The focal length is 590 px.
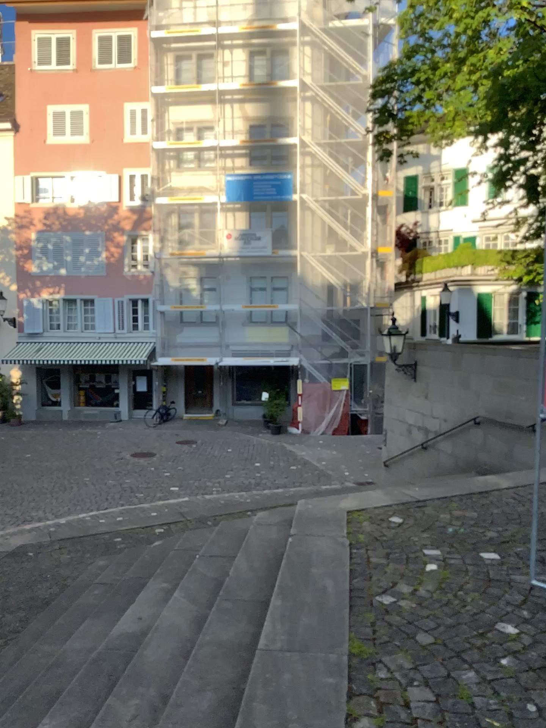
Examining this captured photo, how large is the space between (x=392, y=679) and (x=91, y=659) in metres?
1.73

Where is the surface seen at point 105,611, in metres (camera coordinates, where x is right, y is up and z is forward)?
(-1.08, -1.66, 3.86)

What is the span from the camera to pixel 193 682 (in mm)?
2357

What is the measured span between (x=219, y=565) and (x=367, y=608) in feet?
4.34

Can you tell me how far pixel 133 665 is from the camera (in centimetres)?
276

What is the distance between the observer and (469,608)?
2.73m

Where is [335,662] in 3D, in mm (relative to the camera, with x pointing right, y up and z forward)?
(238, -1145, 2219)

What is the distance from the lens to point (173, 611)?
130 inches

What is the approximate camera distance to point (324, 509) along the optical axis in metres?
4.24

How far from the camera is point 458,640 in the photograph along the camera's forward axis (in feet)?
8.10

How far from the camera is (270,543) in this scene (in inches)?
153

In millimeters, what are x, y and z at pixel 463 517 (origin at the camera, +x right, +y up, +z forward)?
(1274, -1073, 3947)

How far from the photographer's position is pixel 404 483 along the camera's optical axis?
4.86 metres

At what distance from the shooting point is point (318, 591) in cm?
283
